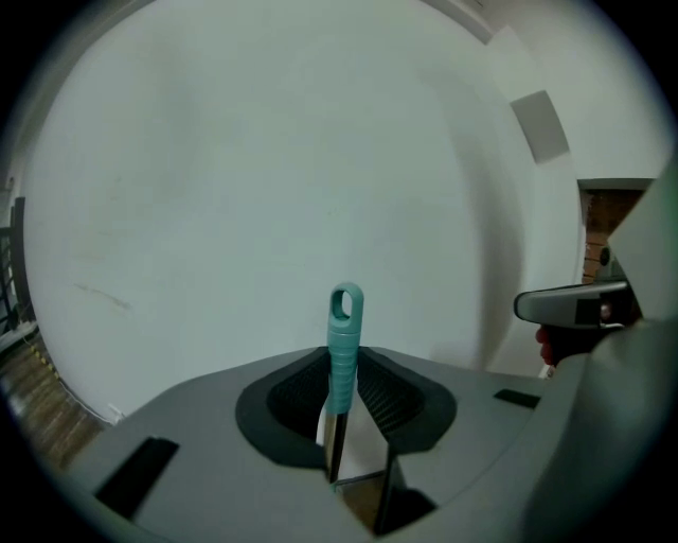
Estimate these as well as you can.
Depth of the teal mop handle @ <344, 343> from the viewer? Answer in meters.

Around 0.101 m.

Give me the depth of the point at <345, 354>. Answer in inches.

Approximately 4.0 in.

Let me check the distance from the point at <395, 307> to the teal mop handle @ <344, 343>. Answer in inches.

approx 5.9 in

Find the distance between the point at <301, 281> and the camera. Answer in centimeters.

I'd estimate 19.0 cm.

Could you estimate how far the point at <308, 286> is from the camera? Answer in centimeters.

I'd estimate 19.3 cm.

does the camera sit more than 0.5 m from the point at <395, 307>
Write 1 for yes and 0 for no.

0

